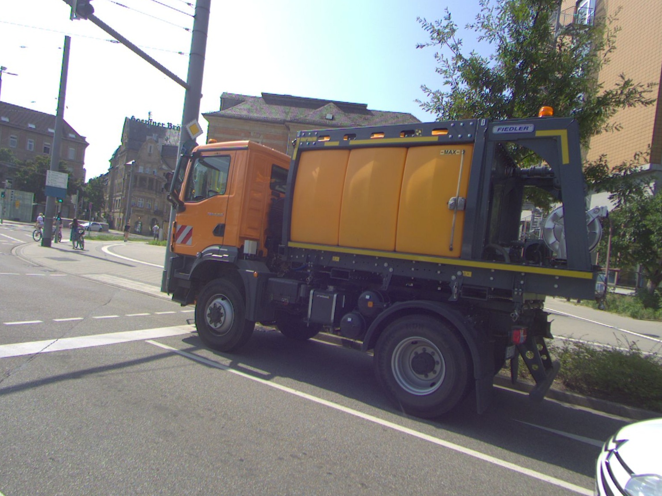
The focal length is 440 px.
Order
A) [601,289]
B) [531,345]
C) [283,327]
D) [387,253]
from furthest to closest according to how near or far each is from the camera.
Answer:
[283,327], [387,253], [531,345], [601,289]

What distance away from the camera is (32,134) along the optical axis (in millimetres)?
77687

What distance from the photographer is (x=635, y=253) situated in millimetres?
23102

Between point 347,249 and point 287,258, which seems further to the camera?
point 287,258

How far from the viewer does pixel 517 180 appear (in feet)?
20.8

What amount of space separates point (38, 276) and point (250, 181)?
8937 millimetres

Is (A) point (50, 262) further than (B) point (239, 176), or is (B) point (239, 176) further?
(A) point (50, 262)

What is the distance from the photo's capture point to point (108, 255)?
67.1 feet

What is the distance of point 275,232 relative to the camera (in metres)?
6.56

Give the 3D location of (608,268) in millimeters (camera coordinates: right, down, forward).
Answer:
(2550, 182, 4124)

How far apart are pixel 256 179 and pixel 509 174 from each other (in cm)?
353

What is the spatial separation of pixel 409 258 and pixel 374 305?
69 centimetres

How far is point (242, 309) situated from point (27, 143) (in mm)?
91003

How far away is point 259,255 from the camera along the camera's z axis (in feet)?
21.7

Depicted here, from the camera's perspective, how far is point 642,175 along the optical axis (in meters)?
6.21

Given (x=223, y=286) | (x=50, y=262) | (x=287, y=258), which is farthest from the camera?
(x=50, y=262)

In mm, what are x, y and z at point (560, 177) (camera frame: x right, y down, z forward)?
(2915, -861, 5714)

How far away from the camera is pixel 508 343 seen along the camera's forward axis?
575cm

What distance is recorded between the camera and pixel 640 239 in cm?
2247

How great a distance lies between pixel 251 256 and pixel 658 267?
2348 cm

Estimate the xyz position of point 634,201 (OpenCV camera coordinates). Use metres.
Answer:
(4.27, -0.63, 6.35)

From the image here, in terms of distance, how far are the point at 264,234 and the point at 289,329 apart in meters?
2.06

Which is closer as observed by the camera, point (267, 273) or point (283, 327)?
point (267, 273)
